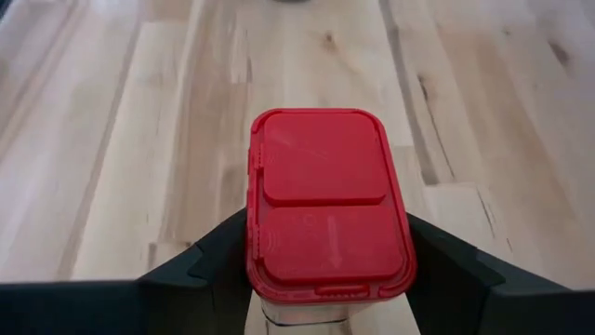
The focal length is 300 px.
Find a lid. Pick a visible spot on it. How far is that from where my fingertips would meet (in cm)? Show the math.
Where the fingertips would meet: at (327, 221), depth: about 10.9 cm
Lid: at (329, 247), depth: about 8.1 cm
Ahead = object depth - fingertip depth = 8.1 - 10.9 = -2.8 cm
Right of the fingertips: about -0.2 cm
Down from the fingertips: about 0.2 cm
Distance = sqrt(ahead^2 + right^2 + down^2) = sqrt((-2.8)^2 + (-0.2)^2 + 0.2^2) = 2.8 cm
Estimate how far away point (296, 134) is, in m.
0.099
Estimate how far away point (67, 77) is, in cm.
25.3
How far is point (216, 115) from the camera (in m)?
0.229
